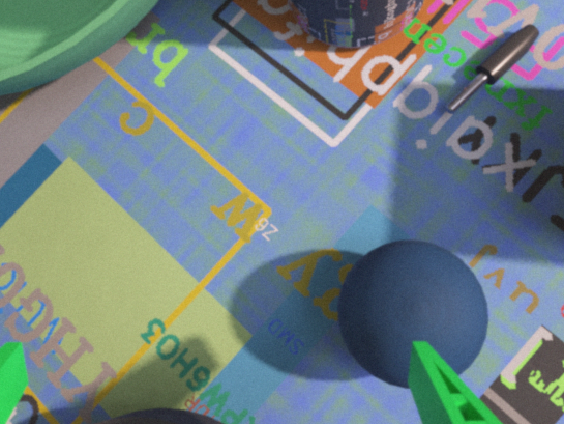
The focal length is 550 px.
[request] Check whether the distance from the camera to the ball at pixel [411, 309] exceeds 300 millimetres. Reply YES or NO.
[reply] NO.
[request] Check whether the distance from the camera to the plug at pixel [497, 64] exceeds 90 millimetres. Reply YES or NO.
[reply] YES.
[request] Check whether the distance from the camera to point [520, 223] exceeds 91 millimetres. Reply YES or NO.
[reply] YES.
[request] Check whether the distance from the camera to point [259, 91] exceeds 290 millimetres. Reply YES or NO.
[reply] NO.
